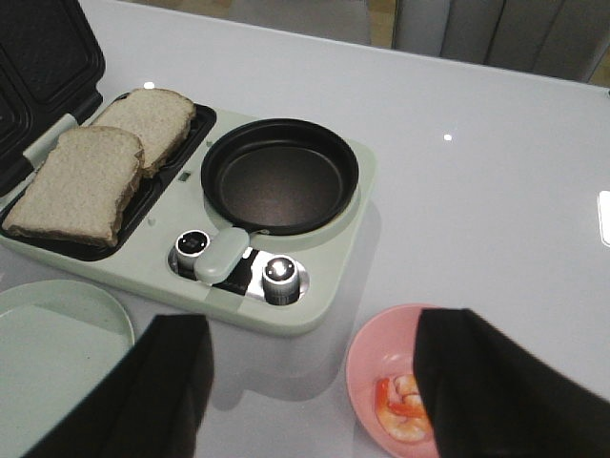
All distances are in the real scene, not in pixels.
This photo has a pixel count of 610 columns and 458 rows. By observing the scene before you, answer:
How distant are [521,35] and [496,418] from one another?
1.22m

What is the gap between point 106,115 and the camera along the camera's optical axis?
0.56 meters

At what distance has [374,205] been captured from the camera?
0.56 metres

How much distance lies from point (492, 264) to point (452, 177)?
13.5 centimetres

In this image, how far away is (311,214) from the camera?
475mm

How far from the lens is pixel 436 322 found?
107mm

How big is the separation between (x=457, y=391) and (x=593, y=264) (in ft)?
1.68

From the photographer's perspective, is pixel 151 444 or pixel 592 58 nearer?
pixel 151 444

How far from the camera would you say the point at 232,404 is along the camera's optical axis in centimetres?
41.1

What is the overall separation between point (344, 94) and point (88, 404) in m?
0.68

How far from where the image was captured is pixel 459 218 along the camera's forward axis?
55.3cm

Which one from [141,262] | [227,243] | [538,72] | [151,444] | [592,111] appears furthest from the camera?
[538,72]

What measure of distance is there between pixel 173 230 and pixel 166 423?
1.298 feet

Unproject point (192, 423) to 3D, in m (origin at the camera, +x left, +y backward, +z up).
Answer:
(0.022, -0.092, -0.040)

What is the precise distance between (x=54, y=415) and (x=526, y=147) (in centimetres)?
62.0

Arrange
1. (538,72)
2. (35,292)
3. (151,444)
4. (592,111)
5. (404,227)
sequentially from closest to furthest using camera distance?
1. (151,444)
2. (35,292)
3. (404,227)
4. (592,111)
5. (538,72)

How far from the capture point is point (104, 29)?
2.727 ft

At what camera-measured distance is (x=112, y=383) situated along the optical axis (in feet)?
0.28

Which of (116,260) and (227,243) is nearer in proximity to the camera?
(227,243)

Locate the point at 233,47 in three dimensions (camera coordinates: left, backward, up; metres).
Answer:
(0.117, -0.797, 0.288)

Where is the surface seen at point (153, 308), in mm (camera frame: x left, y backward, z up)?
(148, -469, -90)

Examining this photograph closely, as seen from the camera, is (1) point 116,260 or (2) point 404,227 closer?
(1) point 116,260

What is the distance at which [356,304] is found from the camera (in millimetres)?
474
